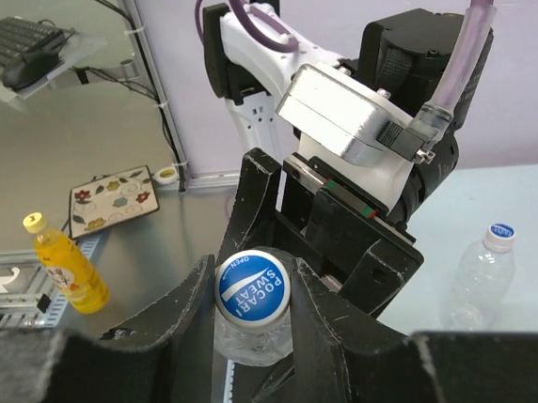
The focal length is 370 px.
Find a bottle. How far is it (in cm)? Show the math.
Position in the image: (69, 268)
Edge pixels: (49, 274), (79, 249)
Apparent size = √((79 - 49)² + (274 - 249)²) = 39 px
True size ≈ 6.1 cm
Depth = focal length · true size / apparent size = 370 · 6.1 / 39 = 57.9 cm
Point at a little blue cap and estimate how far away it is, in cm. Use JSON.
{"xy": [252, 279], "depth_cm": 11.3}
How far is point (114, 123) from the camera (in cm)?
113.1
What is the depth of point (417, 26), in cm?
19.3
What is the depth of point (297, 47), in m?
0.338
